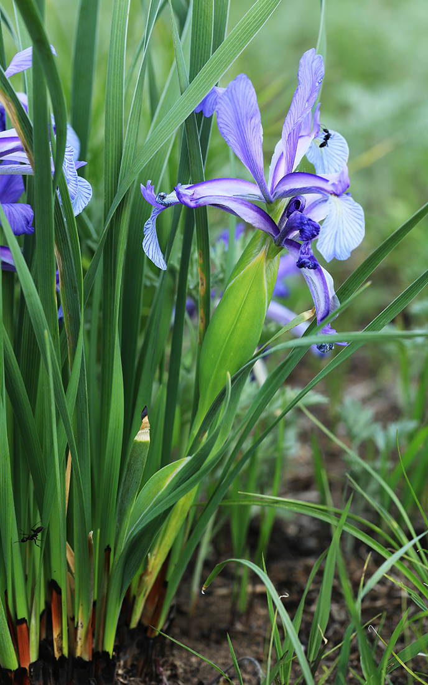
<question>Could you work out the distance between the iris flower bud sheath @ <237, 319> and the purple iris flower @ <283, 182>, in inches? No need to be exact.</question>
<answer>2 in</answer>
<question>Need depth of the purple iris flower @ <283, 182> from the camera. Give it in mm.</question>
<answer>209 mm</answer>
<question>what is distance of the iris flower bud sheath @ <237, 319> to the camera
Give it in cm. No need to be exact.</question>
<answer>22 cm</answer>
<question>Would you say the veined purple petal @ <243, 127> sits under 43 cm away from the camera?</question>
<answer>yes</answer>
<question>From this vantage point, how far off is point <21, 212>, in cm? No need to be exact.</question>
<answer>22 cm</answer>
